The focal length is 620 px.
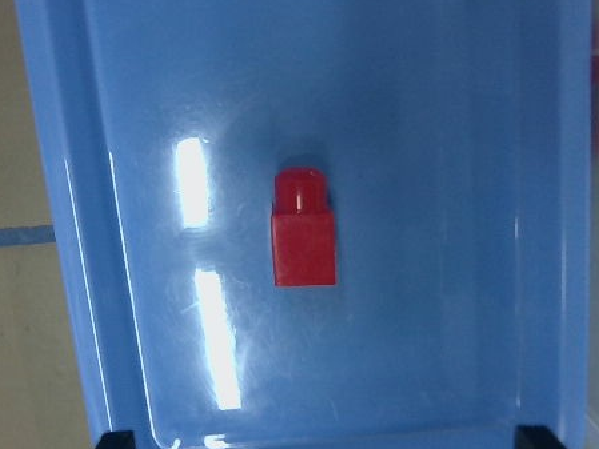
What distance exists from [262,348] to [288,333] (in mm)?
17

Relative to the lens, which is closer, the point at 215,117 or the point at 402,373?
the point at 215,117

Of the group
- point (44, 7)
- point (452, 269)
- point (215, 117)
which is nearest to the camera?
point (44, 7)

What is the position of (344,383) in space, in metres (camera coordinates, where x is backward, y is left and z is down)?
(-0.355, -0.026, 0.091)

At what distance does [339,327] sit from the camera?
1.137 ft

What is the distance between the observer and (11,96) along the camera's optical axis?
30.9 centimetres

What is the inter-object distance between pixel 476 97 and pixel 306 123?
0.09 m

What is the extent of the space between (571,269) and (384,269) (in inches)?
3.63

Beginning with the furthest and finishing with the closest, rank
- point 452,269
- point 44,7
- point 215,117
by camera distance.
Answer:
point 452,269
point 215,117
point 44,7

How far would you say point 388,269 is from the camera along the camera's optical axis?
13.39 inches

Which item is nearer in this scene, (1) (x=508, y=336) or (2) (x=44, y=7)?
(2) (x=44, y=7)

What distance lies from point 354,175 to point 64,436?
0.738 feet

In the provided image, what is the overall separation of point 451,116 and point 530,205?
62mm

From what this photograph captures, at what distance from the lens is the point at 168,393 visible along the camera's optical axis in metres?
0.35

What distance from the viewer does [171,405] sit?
0.35 metres

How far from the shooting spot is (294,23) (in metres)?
0.31

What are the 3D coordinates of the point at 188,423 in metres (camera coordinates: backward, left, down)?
(-0.356, 0.064, 0.115)

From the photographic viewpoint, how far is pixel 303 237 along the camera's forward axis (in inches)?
11.87

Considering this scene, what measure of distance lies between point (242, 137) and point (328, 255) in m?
0.08

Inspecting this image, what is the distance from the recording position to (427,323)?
34.8cm

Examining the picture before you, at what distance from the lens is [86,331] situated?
313mm

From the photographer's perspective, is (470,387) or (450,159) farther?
(470,387)

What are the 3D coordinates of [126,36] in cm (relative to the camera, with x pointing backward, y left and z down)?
(-30.5, 8.7, -9.4)
